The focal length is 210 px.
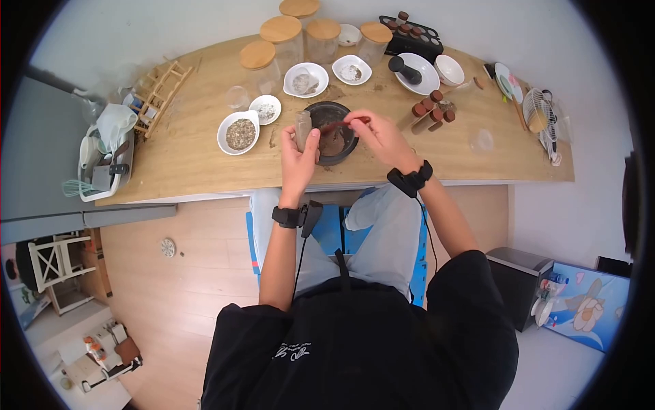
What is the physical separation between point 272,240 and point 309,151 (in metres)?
0.17

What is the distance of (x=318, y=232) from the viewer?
107.4cm

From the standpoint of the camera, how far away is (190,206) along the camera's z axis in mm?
1267

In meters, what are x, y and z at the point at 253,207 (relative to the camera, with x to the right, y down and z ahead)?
(-0.195, 0.007, 0.608)

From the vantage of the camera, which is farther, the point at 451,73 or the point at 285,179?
the point at 451,73

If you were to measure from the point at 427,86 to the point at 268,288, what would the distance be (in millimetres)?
672

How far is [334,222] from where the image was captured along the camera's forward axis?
1.09 m

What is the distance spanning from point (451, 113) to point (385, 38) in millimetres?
256

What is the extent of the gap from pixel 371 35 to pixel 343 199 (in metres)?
1.05

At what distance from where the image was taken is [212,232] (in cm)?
129.8

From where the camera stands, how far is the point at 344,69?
508 millimetres

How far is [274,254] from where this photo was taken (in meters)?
0.37

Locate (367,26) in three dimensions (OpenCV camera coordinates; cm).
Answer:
(12.8, -46.9, 39.4)

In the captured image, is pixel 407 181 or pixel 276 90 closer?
pixel 407 181

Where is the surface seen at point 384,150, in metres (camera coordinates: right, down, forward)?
(0.109, -0.089, 0.328)

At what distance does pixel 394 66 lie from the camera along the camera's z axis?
44.2 cm

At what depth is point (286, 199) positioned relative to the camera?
0.36m

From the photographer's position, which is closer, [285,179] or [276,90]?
[285,179]

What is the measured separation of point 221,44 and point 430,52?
0.74 m

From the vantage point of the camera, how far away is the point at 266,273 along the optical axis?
37.0 centimetres

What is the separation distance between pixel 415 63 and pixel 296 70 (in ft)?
1.14
